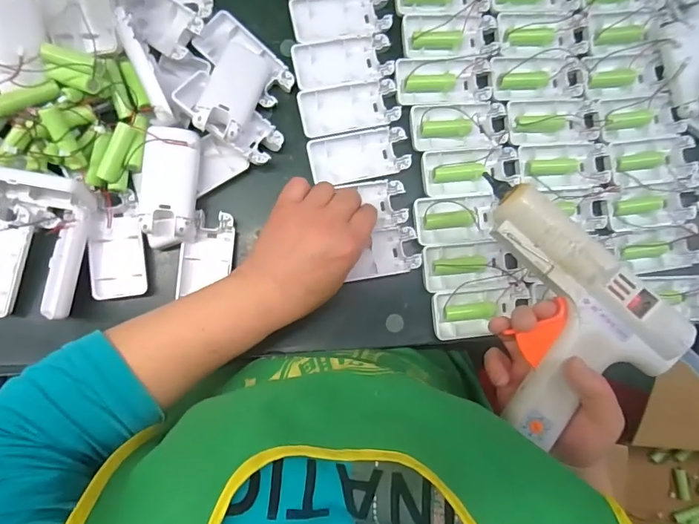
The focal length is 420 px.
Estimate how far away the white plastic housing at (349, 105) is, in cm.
40.4
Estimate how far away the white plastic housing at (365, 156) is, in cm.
40.2
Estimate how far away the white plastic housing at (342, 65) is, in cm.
40.7
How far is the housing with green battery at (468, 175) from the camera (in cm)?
41.0
